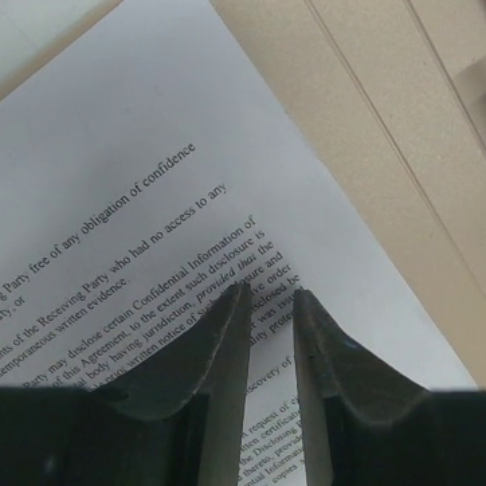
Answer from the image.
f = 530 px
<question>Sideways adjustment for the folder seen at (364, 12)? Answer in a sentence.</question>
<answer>The arm's lateral step to align the jaws with the folder seen at (364, 12) is 0.9 in to the right.</answer>
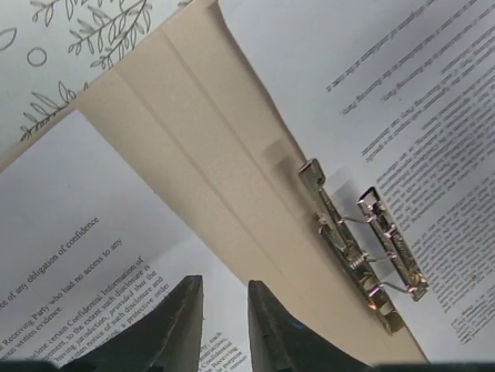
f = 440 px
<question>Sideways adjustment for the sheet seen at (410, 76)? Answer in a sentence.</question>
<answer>The arm's lateral step to align the jaws with the sheet seen at (410, 76) is 3.3 in to the right.</answer>
